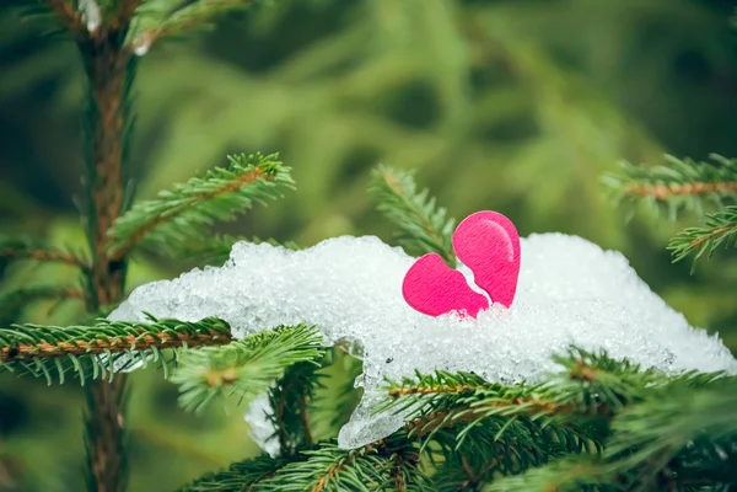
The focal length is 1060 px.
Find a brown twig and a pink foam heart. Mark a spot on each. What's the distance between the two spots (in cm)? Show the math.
Brown twig: at (182, 209), depth ≈ 43.1 cm
Pink foam heart: at (490, 253), depth ≈ 40.3 cm
Difference in the image plane ≈ 12.4 cm
Depth difference = 43.1 - 40.3 = 2.8 cm
Total distance = √(difference in the image plane² + depth difference²) = √(12.4² + 2.8²) = 12.7 cm
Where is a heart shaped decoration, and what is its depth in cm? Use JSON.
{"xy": [484, 263], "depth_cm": 40.1}
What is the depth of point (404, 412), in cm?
37.2
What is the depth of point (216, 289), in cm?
39.4
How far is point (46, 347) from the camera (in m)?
0.366
